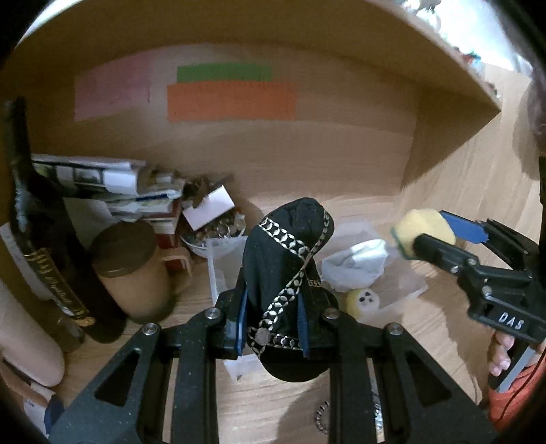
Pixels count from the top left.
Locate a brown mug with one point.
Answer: 133,269
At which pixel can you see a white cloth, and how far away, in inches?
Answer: 358,263, 10.5 inches
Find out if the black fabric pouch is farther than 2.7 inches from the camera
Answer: Yes.
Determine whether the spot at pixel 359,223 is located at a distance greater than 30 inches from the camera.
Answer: No.
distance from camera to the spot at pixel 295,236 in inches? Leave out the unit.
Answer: 4.2
